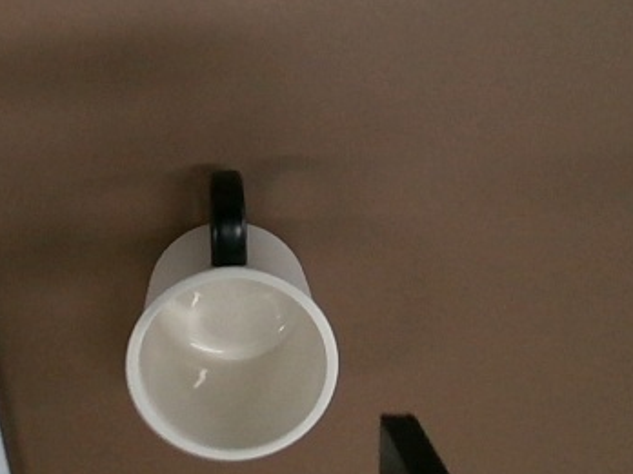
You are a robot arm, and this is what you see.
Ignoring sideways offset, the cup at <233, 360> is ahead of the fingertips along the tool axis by 23 centimetres.
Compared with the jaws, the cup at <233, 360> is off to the right.
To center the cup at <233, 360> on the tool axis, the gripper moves 2 centimetres to the right and 7 centimetres down.
